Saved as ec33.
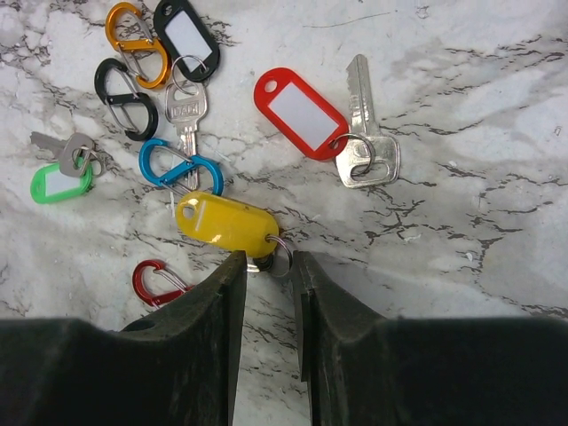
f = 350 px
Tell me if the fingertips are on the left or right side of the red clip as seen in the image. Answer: right
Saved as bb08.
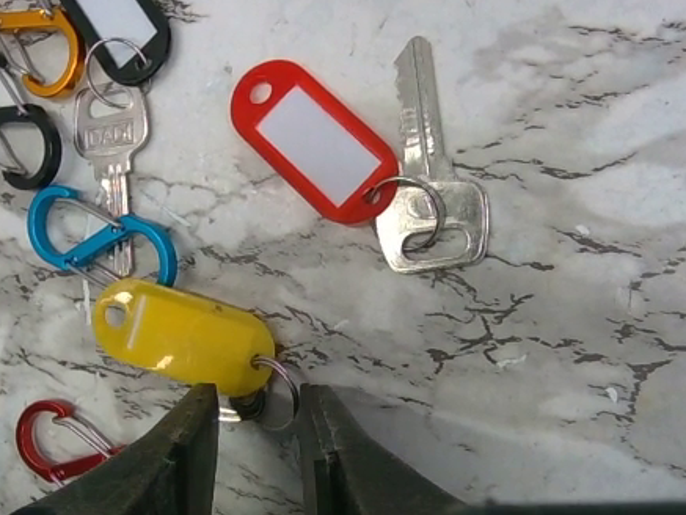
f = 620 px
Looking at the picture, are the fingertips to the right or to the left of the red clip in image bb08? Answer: right
